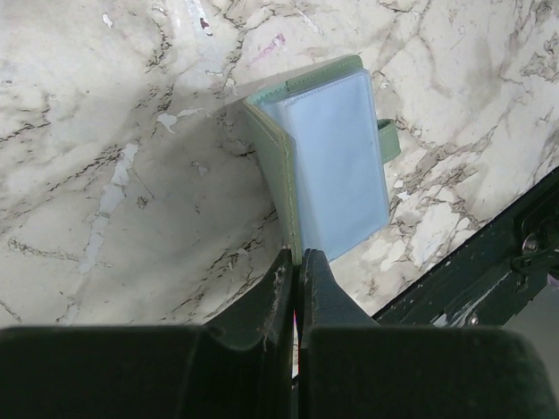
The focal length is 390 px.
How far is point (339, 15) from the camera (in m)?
0.212
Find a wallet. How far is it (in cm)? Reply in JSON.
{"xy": [324, 146], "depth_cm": 19.3}
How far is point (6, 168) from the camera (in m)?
0.143
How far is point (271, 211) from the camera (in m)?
0.213
